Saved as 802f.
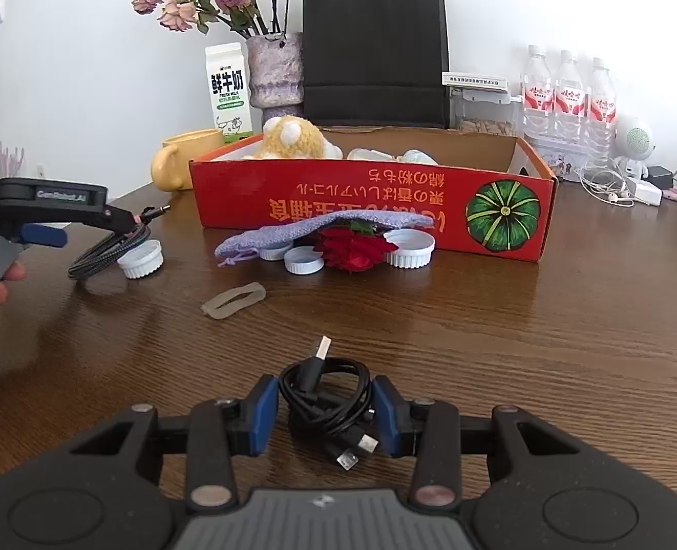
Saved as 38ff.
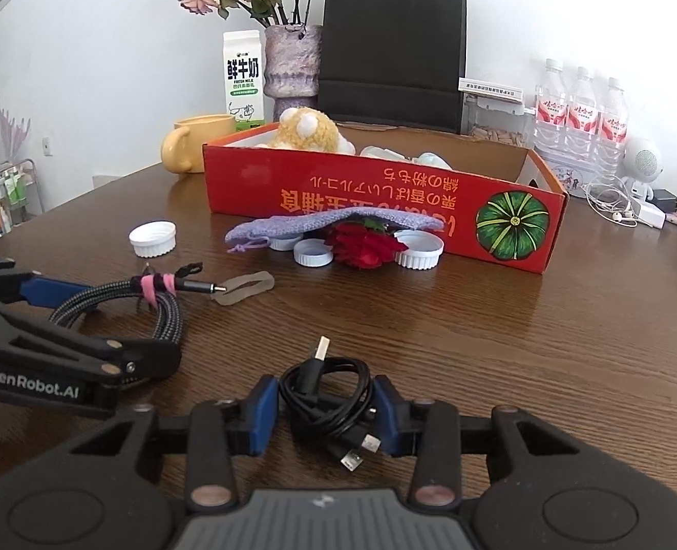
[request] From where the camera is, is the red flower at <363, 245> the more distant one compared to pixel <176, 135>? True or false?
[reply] False.
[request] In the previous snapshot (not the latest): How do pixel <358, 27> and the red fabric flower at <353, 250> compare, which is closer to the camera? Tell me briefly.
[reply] The red fabric flower at <353, 250>, I think.
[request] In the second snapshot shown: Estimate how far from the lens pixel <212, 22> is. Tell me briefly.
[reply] Close to 30in.
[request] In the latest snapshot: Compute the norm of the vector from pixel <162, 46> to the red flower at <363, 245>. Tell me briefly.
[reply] approx 39in
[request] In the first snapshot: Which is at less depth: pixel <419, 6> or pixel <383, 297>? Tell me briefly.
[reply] That's pixel <383, 297>.
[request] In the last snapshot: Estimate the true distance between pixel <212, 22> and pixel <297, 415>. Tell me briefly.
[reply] roughly 38in
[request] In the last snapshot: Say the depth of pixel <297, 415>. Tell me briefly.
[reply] 5in from the camera.
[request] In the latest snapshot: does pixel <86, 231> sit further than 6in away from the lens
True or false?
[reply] True.
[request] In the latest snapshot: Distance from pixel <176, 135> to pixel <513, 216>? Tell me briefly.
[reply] 17in
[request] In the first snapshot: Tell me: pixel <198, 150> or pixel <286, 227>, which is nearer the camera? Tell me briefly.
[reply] It's pixel <286, 227>.
